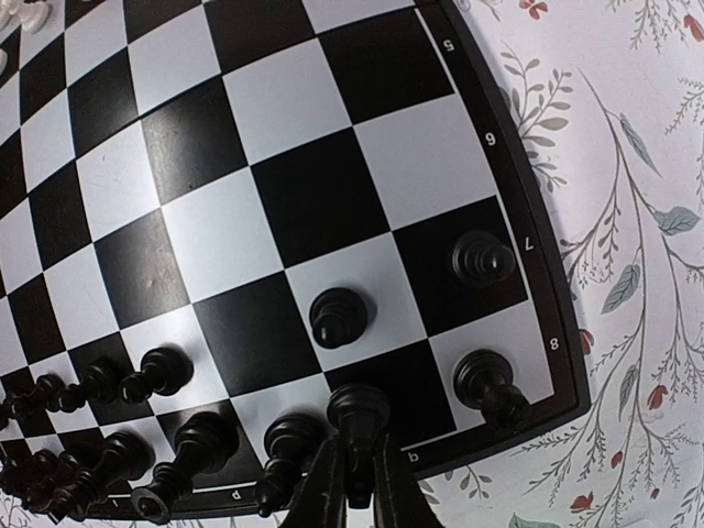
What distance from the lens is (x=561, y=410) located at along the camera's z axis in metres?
0.101

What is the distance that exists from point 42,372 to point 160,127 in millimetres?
111

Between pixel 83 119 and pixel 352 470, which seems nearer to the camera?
pixel 352 470

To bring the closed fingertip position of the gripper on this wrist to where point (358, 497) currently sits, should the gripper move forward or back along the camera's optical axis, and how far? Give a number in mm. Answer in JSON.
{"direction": "back", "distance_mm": 27}

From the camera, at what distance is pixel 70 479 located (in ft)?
0.331

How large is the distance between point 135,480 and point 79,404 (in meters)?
0.038

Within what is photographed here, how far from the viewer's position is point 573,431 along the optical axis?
118 mm

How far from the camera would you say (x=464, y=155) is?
0.326ft

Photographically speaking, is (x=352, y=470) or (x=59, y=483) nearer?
(x=352, y=470)

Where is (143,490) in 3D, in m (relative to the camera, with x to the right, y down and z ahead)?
(-0.052, 0.057, 0.071)

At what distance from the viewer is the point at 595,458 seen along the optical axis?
11.7 centimetres

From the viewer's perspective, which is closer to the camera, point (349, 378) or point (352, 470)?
point (352, 470)

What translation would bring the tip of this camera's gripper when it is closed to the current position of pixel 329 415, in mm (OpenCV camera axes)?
(-8, -8, 8)

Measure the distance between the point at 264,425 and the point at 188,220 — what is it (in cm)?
6.7

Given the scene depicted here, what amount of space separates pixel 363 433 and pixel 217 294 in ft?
0.188

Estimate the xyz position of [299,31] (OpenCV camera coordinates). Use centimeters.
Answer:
(-1.7, -7.1, 10.0)

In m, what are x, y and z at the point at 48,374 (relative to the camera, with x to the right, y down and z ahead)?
(-0.123, 0.046, 0.112)

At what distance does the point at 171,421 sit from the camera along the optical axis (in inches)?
4.30

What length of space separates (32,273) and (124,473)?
0.084 m

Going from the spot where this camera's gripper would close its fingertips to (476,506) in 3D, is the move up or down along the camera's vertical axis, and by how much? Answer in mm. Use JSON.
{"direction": "down", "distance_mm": 45}

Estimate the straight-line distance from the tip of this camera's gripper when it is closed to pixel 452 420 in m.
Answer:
0.030

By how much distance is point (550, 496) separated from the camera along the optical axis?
119 millimetres

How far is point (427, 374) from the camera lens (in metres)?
0.103

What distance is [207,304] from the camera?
0.106 metres

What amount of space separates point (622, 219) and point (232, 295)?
136 mm
